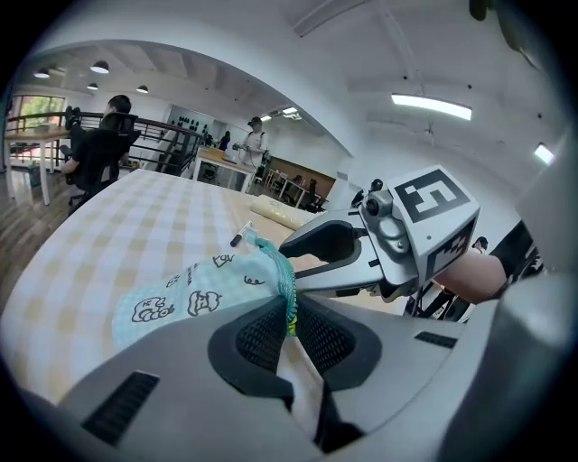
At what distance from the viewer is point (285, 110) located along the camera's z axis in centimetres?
351.8

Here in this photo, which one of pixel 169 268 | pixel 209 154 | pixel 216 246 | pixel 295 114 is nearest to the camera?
pixel 169 268

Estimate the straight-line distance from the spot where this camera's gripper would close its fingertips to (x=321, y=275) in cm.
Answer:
3.2

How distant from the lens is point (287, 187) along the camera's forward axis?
4760 millimetres

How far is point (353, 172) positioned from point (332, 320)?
406.0 centimetres

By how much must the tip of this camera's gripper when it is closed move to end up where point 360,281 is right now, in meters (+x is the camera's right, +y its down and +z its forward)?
(0.057, -0.006, 0.000)

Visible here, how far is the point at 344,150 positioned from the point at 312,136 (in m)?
1.753

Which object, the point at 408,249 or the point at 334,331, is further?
the point at 408,249

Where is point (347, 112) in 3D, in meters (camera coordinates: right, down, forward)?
(1.363, -2.731, 2.432)

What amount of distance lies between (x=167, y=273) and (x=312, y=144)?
521.6 centimetres

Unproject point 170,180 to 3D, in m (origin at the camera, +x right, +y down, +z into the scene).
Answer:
(-0.460, -0.192, 0.417)

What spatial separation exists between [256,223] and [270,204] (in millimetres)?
135

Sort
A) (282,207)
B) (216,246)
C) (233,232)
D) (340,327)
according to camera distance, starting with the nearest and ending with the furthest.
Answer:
(340,327) → (216,246) → (233,232) → (282,207)

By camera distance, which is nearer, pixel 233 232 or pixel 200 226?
pixel 200 226

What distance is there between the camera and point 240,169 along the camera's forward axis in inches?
69.97

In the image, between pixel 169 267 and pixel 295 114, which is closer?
pixel 169 267

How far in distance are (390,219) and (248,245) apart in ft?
0.952

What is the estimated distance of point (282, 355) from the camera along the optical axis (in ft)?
0.470

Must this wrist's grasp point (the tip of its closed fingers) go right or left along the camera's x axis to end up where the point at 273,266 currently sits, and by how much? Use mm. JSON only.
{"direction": "left", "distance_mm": 21}

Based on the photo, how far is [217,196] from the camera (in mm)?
501

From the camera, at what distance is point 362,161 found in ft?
10.412

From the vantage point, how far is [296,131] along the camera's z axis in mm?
4674

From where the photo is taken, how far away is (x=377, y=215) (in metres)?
0.127

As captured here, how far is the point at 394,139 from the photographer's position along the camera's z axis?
2.552 m

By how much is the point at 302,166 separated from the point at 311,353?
5.076 m

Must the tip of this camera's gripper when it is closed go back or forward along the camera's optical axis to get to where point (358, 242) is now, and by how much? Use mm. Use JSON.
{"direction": "forward", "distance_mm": 22}

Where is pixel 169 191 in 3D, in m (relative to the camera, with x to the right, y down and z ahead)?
(-0.387, -0.125, 0.353)
